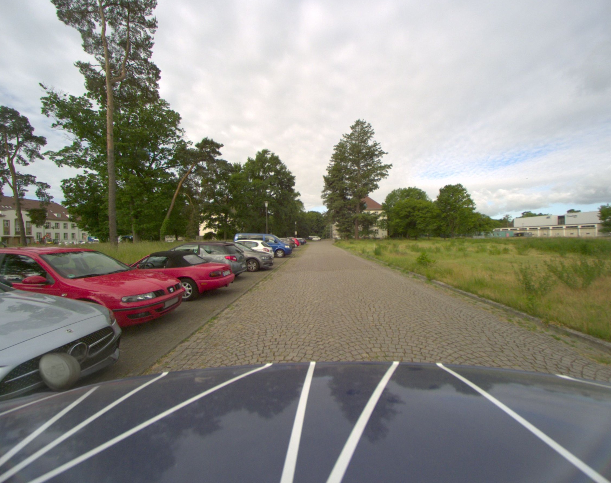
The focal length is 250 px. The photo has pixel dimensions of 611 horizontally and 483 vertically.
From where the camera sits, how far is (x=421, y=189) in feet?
255

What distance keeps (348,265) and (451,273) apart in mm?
6599

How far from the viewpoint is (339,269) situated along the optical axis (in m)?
12.4

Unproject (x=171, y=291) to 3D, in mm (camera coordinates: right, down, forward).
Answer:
(-2600, 977, 4898)

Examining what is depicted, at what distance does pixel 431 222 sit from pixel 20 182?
7196cm

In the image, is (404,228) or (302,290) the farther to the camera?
(404,228)

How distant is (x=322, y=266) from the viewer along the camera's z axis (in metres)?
13.9

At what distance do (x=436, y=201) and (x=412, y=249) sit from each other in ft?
109

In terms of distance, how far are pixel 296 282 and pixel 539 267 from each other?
1107 cm

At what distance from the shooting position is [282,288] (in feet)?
26.9

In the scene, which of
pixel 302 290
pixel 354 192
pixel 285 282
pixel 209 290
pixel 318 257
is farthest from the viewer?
pixel 354 192

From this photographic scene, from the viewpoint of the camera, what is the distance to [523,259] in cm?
1471

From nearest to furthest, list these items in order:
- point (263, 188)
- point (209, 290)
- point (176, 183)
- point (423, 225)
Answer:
point (209, 290)
point (176, 183)
point (423, 225)
point (263, 188)

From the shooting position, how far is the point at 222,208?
2066 inches

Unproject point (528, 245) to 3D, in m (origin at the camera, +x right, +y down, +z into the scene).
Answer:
(19.52, 0.39, 20.77)

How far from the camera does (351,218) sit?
196 ft

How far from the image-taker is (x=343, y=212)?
59.5 m

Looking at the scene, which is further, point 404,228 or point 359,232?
point 404,228

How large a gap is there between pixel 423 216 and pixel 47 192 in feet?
237

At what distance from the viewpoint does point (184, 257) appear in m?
7.07

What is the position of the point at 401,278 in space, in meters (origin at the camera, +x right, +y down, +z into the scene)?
(3.98, 1.51, 10.04)

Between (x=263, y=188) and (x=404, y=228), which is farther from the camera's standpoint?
(x=263, y=188)

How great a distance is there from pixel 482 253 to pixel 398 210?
50.4 m
